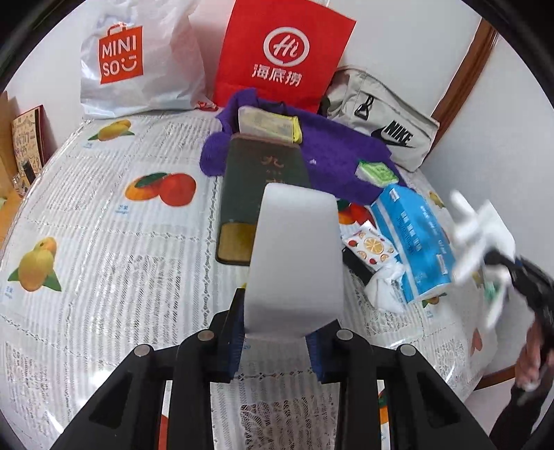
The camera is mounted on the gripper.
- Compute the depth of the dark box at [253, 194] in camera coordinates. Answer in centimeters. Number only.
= 15.6
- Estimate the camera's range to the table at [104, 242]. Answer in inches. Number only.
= 6.0
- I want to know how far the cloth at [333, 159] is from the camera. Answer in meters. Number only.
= 0.355
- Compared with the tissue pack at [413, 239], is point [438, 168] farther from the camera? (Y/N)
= Y.
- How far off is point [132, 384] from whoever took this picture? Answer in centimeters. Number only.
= 4.2
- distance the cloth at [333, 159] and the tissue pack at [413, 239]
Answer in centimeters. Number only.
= 19.9
